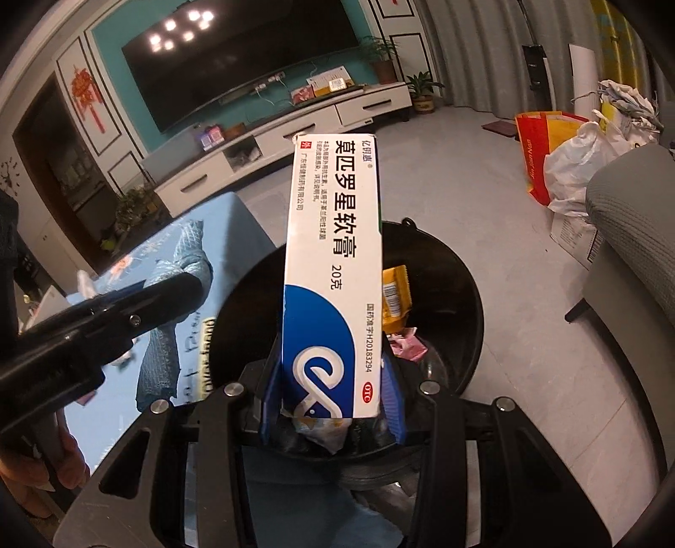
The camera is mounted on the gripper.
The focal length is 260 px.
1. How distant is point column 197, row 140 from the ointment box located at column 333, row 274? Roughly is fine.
around 194 centimeters
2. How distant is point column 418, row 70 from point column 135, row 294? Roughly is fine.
around 256 centimeters
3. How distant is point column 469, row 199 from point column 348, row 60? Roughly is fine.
around 161 centimeters
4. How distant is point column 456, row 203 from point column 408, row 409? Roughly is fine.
around 100 centimeters
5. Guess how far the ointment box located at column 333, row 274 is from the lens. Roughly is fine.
around 11 centimeters
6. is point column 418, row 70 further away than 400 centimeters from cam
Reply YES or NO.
NO
